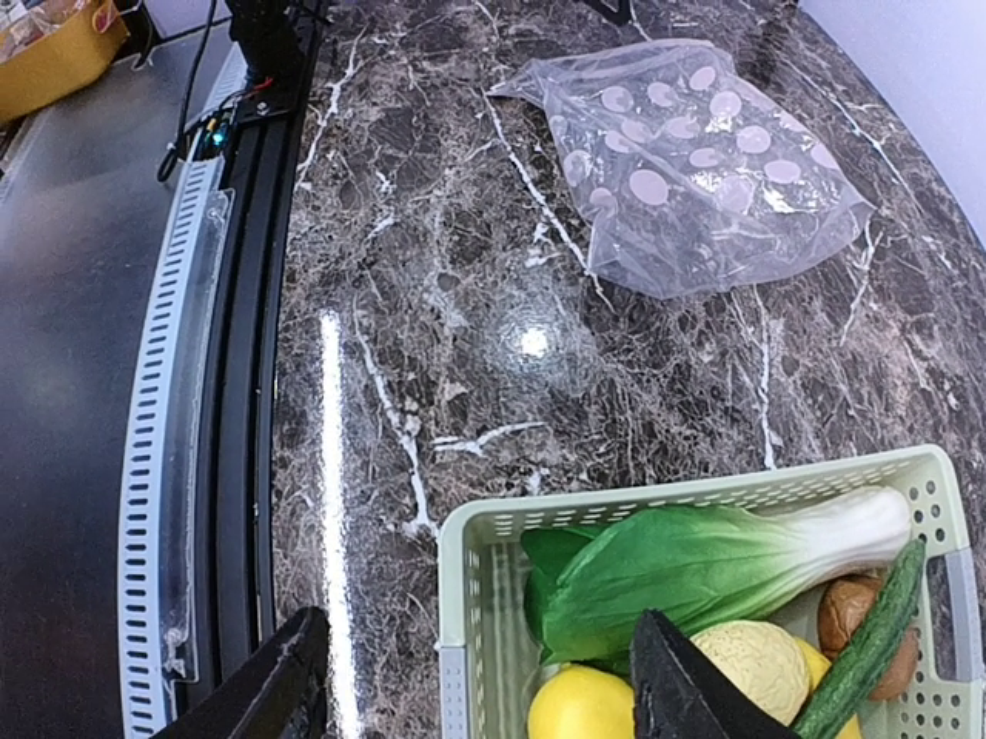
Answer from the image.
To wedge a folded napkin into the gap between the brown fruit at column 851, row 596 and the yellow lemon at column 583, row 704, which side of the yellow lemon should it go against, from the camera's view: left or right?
right
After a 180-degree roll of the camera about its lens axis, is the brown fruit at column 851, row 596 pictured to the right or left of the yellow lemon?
left
